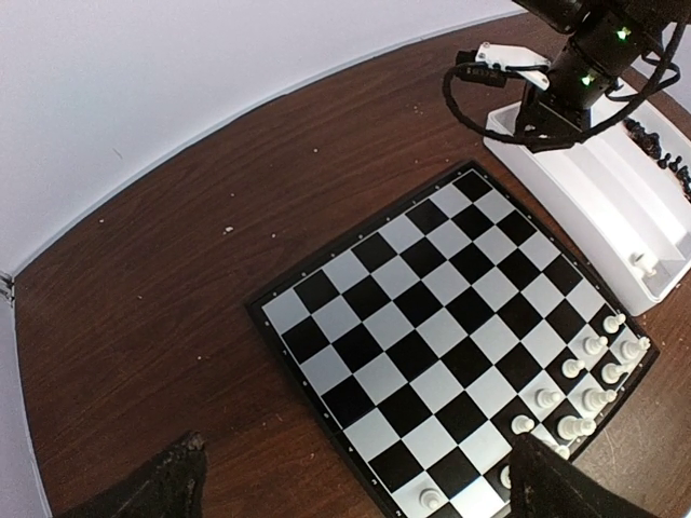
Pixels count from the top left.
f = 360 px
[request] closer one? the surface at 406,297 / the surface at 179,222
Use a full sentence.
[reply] Of the surface at 179,222 and the surface at 406,297, the one nearer the lens is the surface at 406,297.
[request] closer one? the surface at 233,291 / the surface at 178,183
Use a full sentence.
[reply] Of the surface at 178,183 and the surface at 233,291, the one nearer the lens is the surface at 233,291.
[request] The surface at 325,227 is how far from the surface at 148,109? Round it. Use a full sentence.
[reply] Going straight from the surface at 148,109 to the surface at 325,227 covers 31 cm.
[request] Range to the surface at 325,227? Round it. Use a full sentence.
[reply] From the lens, the surface at 325,227 is about 37 cm away.
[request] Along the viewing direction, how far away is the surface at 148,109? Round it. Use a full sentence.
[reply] The surface at 148,109 has a depth from the camera of 40 cm.
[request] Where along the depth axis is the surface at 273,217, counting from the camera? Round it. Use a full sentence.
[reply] Looking through the camera, the surface at 273,217 is about 38 cm away.
